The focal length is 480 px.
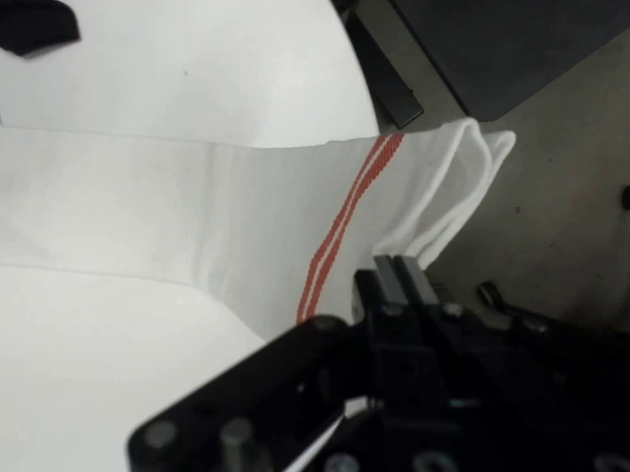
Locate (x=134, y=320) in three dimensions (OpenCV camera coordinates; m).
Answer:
(-0.193, 0.090, 0.510)

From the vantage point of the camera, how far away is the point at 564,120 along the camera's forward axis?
123.3 cm

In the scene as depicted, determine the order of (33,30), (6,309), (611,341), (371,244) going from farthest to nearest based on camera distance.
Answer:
(611,341) > (6,309) > (33,30) > (371,244)

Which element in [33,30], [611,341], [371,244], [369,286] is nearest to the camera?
[369,286]

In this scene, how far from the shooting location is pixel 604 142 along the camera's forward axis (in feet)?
4.07

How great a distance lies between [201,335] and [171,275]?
0.07 metres

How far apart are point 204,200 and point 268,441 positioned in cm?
39.8

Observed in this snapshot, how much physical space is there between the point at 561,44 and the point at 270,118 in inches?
10.86

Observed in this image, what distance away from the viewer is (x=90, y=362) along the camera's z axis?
51.7cm

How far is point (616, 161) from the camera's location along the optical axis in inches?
49.18

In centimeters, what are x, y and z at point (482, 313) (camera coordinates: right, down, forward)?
(45.4, 21.2, 132.3)

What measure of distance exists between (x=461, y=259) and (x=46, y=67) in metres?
1.09

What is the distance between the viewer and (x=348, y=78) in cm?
46.7

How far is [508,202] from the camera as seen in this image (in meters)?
1.27

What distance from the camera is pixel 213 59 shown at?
465 millimetres

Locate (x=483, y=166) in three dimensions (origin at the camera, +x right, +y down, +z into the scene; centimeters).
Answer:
(6.3, -2.6, 18.2)

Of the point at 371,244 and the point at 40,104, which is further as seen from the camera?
the point at 40,104

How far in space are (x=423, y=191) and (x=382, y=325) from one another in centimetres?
7.6

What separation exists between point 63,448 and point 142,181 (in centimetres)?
31.8

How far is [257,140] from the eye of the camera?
478 millimetres

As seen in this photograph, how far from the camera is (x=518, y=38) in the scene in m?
0.44

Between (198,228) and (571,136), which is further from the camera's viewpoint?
(571,136)

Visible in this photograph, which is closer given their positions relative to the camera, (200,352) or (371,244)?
(371,244)
